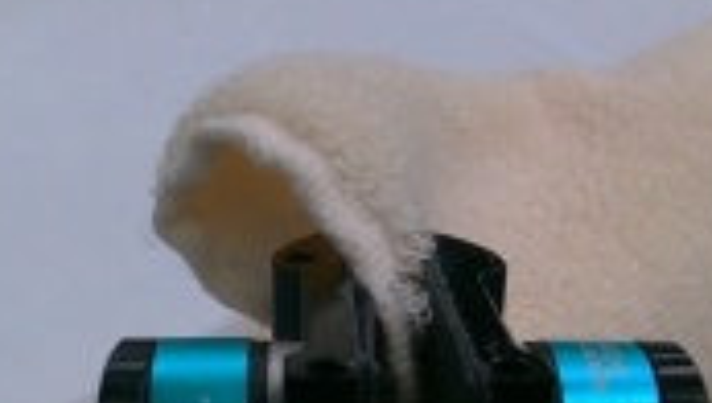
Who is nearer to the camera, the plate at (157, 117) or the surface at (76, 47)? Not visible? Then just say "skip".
skip
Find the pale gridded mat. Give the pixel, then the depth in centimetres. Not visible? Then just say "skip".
skip
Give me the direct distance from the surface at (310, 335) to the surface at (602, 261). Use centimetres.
8.2 cm
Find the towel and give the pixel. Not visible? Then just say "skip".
(660, 166)
